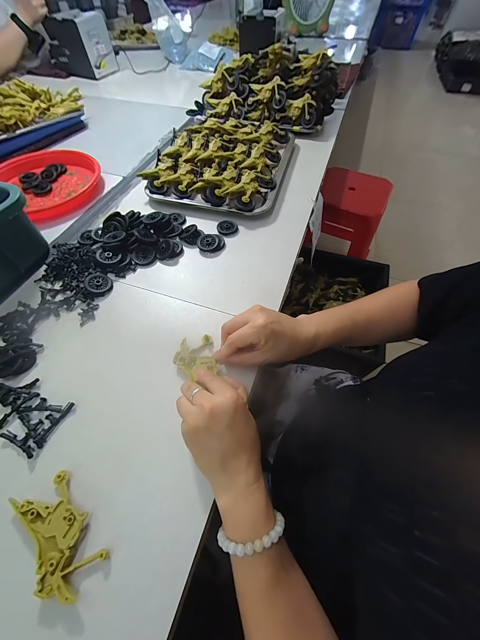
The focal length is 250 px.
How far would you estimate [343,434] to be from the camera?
0.407 metres

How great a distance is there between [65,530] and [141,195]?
54.1 cm

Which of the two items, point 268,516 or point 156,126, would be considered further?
point 156,126

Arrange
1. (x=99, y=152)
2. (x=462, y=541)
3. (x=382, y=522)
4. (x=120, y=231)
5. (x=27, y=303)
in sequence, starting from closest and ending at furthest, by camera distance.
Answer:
(x=462, y=541) → (x=382, y=522) → (x=27, y=303) → (x=120, y=231) → (x=99, y=152)

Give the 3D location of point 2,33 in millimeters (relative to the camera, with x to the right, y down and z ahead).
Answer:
(-883, -1068, 918)

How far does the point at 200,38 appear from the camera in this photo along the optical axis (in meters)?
1.273

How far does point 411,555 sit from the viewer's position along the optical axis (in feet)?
0.919

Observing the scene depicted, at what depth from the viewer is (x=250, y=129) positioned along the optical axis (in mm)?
606

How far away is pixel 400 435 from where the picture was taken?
370 mm

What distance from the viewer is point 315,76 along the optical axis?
1.950ft

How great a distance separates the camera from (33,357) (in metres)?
0.326

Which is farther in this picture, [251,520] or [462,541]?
[462,541]

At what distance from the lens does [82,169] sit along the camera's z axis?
0.580 m

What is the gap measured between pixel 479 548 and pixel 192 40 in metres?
2.038

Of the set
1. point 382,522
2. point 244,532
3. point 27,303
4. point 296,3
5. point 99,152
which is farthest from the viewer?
point 296,3

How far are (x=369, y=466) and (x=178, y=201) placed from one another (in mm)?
563

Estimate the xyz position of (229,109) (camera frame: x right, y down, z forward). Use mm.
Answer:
(-27, -573, 670)

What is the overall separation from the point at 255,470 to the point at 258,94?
2.813 feet

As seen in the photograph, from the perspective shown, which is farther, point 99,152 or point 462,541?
point 99,152

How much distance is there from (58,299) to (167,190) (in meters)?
0.290

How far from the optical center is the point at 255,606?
19.0cm

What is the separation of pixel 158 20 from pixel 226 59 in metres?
0.297

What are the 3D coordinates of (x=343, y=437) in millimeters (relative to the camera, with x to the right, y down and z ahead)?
(169, 192, 404)
